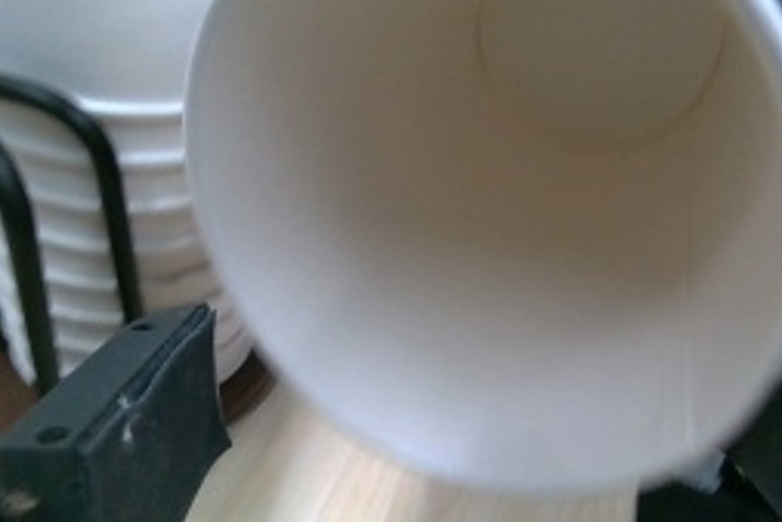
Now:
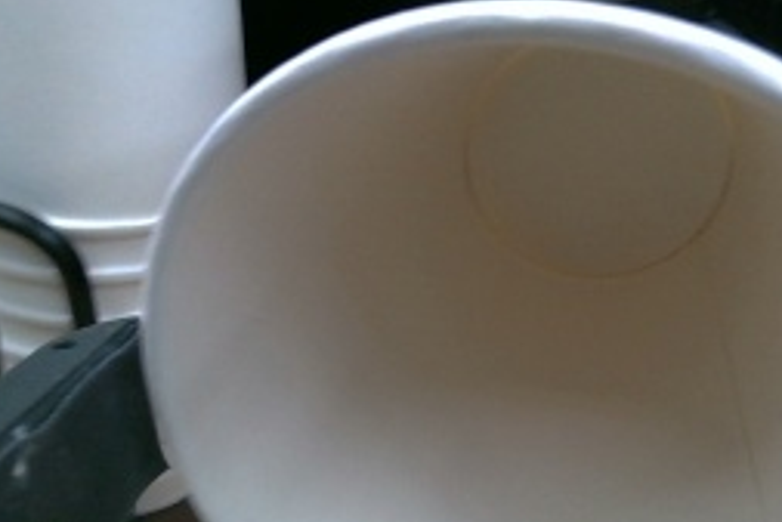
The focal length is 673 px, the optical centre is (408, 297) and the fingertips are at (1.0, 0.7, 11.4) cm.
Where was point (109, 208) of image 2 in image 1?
[138, 89]
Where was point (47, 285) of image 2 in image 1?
[79, 171]
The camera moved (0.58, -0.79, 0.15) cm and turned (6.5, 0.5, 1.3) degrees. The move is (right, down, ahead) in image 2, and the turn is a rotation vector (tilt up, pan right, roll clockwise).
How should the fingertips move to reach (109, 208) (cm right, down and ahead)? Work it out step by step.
In image 1: (138, 89)
Lens distortion: small
Without the rotation = (138, 89) rotated by (-6.5, -0.5, -1.3) degrees = (135, 176)
Disparity in y = 176 − 208 = -32 px
Pixels from centre = 176 − 297 = -121 px
Depth = (focal length × move down − pixels from centre × move ahead) ÷ disparity = (673 × (-0.79) − (-121) × 0.15) ÷ (-32) = (-531.67 − (-18.15)) ÷ (-32) = -513.52 ÷ (-32) = 16.0 cm
Right of the camera = (x − centre x) × depth ÷ focal length = (109 − 408) × 16.0 ÷ 673 = -7.1 cm
Down from the camera = (y − centre y) × depth ÷ focal length = (208 − 297) × 16.0 ÷ 673 = -2.1 cm
Offset = (right, down, depth) − fingertips = (-7.1, -2.1, 16.0) − (1.0, 0.7, 11.4) = (-8.1, -2.8, 4.6) cm
Between the fingers? no
